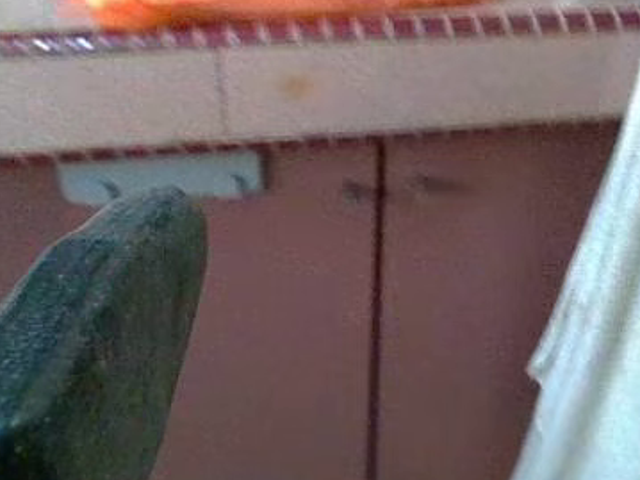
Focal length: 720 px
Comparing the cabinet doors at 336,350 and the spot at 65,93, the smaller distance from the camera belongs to the spot at 65,93.
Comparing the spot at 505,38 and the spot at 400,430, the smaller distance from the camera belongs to the spot at 505,38.
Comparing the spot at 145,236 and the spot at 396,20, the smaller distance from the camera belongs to the spot at 145,236.
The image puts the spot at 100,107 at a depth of 0.451m.
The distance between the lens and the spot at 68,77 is 0.437m.
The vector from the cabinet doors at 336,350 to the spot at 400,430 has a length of 0.146m.
